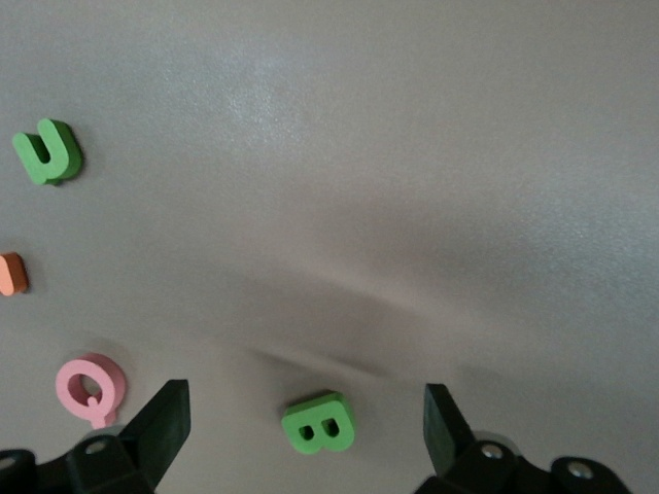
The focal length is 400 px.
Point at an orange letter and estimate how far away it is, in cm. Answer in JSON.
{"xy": [10, 273], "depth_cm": 18.9}
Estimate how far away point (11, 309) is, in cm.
20.1
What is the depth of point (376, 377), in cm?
18.2
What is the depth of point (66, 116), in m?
0.178
